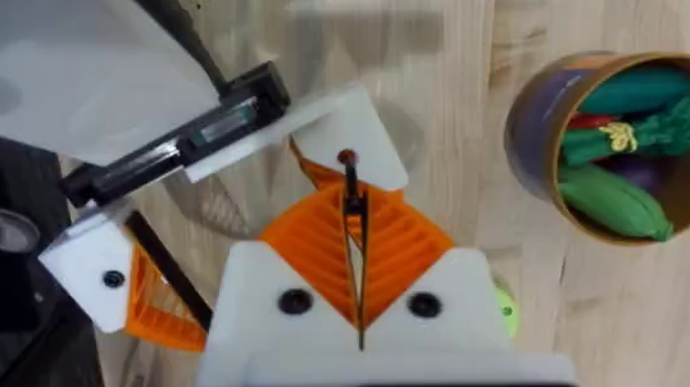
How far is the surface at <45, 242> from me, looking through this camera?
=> 1338 mm
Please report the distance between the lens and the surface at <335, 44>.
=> 373 mm
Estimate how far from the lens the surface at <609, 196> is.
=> 335 mm
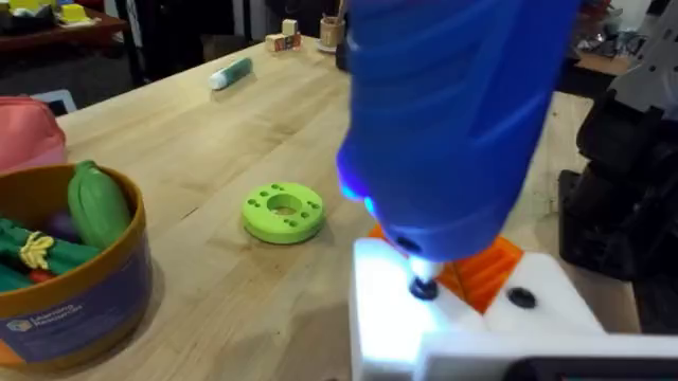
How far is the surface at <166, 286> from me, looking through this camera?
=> 345 mm
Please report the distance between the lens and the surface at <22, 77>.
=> 2822 mm
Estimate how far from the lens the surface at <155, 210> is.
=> 427 mm
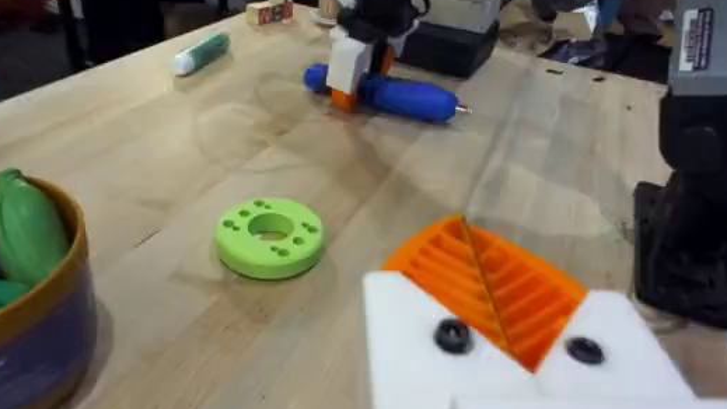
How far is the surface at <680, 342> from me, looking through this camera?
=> 393 mm
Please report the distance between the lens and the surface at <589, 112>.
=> 738 mm
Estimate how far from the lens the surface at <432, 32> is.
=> 791 mm
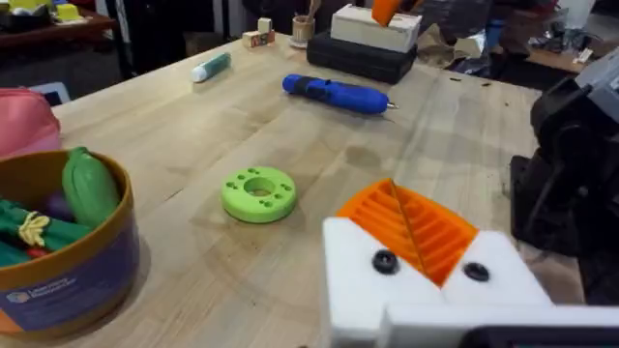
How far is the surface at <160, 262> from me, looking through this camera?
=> 345 mm
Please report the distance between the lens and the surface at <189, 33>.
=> 2604 mm
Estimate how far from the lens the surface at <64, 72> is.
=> 2884 mm
